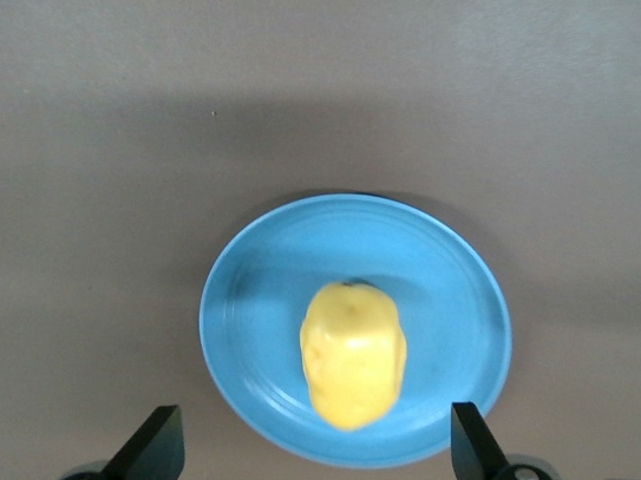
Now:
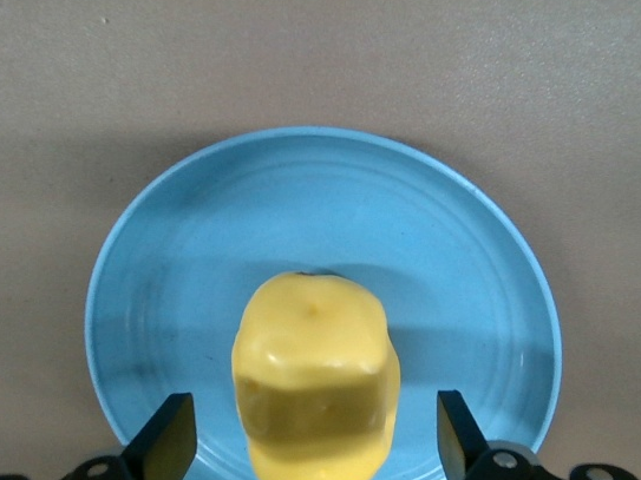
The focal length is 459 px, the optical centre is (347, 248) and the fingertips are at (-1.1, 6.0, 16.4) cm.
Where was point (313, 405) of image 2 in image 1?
[353, 366]
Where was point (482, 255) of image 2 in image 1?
[461, 271]
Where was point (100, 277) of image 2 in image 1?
[211, 283]
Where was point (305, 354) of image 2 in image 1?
[348, 335]
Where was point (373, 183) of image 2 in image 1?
[390, 224]
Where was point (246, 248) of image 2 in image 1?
[307, 263]
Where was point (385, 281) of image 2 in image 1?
[397, 286]
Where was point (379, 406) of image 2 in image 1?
[393, 367]
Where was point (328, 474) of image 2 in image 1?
[361, 409]
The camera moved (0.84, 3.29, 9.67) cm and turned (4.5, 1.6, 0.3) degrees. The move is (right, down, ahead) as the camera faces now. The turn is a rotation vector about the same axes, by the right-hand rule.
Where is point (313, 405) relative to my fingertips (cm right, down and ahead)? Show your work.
Same point in image 1: (353, 366)
Lens distortion: small
Corrected for the turn = (353, 366) rotated by (-4.5, -1.6, -0.3) degrees = (341, 405)
Shift in x = 341 - 313 = 28 px
Pixels from centre = 341 - 347 = -6 px
Depth = (focal length * move right - pixels from centre * move ahead) / shift = (459 * 0.84 - (-6) * 9.67) / 28 = (385.56 - (-58.02)) / 28 = 443.58 / 28 = 15.8 cm
Right of the camera = (x - centre x) * depth / focal length = (313 - 347) * 15.8 / 459 = -1.2 cm
Down from the camera = (y - centre y) * depth / focal length = (405 - 248) * 15.8 / 459 = 5.4 cm
From the fingertips = (right, down, depth) - fingertips = (-1.2, 5.4, 15.8) - (-1.1, 6.0, 16.4) = (-0.1, -0.6, -0.6) cm
Would closing now pinch that exact spot? yes
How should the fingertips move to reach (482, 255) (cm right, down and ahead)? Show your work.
Same point in image 1: (461, 271)
Lens distortion: small
Corrected for the turn = (461, 271) rotated by (-4.5, -1.6, -0.3) degrees = (448, 307)
Shift in y = 307 - 255 = 52 px
Pixels from centre = 307 - 248 = 59 px
Depth = (focal length * move down - pixels from centre * move ahead) / shift = (459 * 3.29 - 59 * 9.67) / 52 = (1510.11 - 570.53) / 52 = 939.58 / 52 = 18.1 cm
Right of the camera = (x - centre x) * depth / focal length = (482 - 347) * 18.1 / 459 = 5.3 cm
Down from the camera = (y - centre y) * depth / focal length = (255 - 248) * 18.1 / 459 = 0.3 cm
From the fingertips = (right, down, depth) - fingertips = (5.3, 0.3, 18.1) - (-1.1, 6.0, 16.4) = (6.4, -5.7, 1.7) cm
Would closing now pinch that exact spot? no
